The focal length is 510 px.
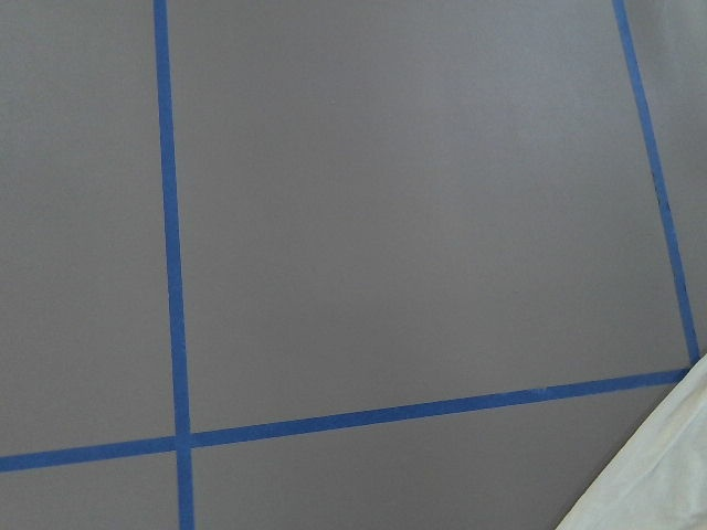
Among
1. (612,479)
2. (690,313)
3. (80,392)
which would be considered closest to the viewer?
(80,392)

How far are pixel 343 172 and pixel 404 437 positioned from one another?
20.5 cm

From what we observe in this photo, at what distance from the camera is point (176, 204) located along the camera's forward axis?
15.03 inches

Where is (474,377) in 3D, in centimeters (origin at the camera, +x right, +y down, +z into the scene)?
(9.1, 8.2, 38.7)

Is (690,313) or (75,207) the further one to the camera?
(690,313)

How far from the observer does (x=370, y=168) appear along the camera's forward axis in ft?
1.33

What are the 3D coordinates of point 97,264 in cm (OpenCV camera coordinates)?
(-18.3, -0.3, 36.8)

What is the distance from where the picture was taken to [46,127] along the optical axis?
14.97 inches

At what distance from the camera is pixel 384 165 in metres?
0.41

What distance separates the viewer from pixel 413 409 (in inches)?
14.86

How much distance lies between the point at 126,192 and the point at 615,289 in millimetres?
387

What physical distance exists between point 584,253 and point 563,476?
0.17m

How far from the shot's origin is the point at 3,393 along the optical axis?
0.35 metres

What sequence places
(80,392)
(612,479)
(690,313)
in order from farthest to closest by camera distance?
(690,313), (612,479), (80,392)

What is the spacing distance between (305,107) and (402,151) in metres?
0.09

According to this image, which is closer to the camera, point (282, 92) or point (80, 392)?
point (80, 392)

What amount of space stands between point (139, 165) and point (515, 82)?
0.31 meters

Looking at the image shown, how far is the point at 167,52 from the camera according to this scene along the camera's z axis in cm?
40.2

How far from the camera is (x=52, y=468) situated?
0.34m

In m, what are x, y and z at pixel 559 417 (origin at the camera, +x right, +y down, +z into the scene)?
(0.156, 0.114, 0.390)

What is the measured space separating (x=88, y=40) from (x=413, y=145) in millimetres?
265

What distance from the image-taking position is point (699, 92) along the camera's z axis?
1.498 feet
